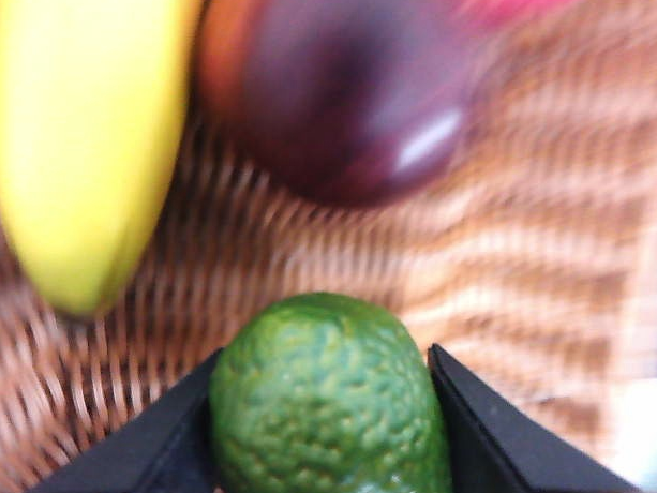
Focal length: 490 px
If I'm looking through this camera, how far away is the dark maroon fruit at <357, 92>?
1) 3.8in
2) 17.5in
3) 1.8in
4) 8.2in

1) 3.8in

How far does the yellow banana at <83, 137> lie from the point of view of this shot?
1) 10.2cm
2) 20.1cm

1) 10.2cm

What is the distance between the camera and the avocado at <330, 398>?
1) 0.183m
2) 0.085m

2) 0.085m

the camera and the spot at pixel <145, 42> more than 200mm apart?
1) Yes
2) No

2) No

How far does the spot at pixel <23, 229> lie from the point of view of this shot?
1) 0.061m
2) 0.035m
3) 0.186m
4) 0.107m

4) 0.107m

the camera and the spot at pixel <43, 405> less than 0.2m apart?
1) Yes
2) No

1) Yes

